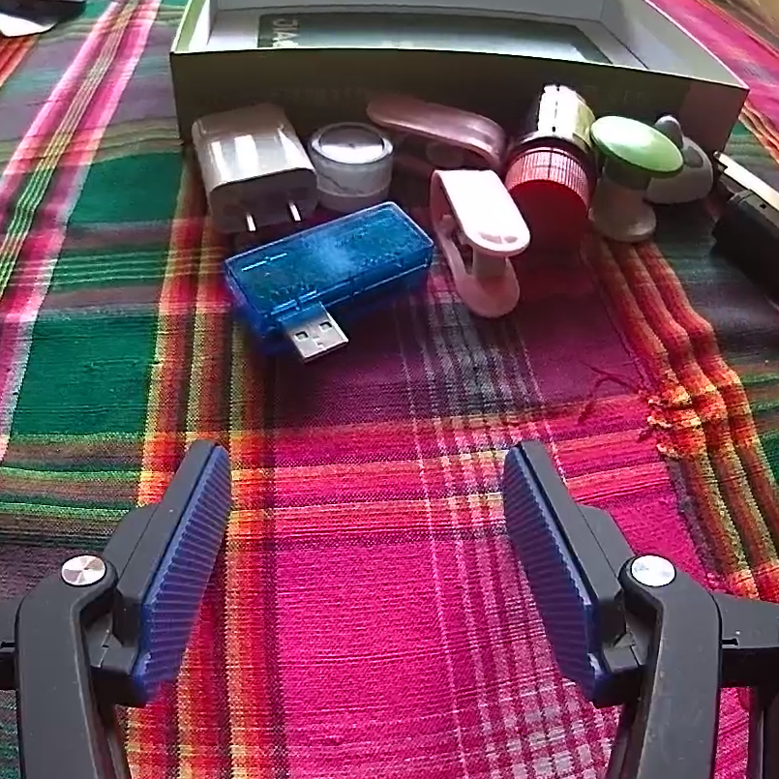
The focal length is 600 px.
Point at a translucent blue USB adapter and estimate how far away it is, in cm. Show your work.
Pixel: (288, 286)
Endpoints: (242, 318), (432, 249)
Apparent span = √((432 − 242)² + (318 − 249)²) = 202 px
Physical span ≈ 5.3 cm
Depth = focal length × physical span ÷ apparent span = 600 × 5.3 ÷ 202 = 15.7 cm
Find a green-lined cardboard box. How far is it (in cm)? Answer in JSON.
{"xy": [444, 12], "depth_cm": 31.5}
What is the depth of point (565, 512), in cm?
8.8
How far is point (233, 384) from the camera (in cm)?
14.3
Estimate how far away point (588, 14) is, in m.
0.33
